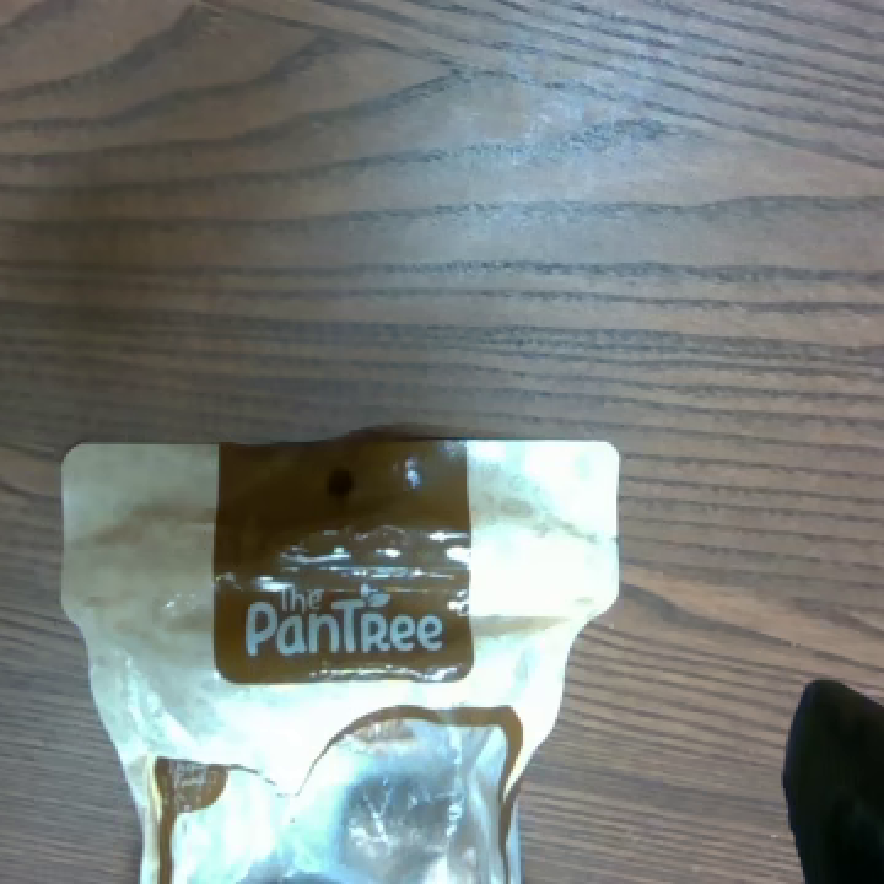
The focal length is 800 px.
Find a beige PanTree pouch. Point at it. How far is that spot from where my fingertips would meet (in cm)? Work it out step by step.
Where the fingertips would meet: pixel (344, 726), depth ≈ 9.5 cm
Beige PanTree pouch: pixel (335, 593), depth ≈ 21.5 cm
Ahead = object depth − fingertip depth = 21.5 − 9.5 = 12.0 cm
Right of the fingertips ≈ -0.4 cm
Down from the fingertips ≈ 0.6 cm
Total distance = √(ahead² + right² + down²) = √(12.0² + (-0.4)² + 0.6²) = 12.0 cm
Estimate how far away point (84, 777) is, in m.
0.260
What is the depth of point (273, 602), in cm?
21.5
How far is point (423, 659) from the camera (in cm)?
21.4
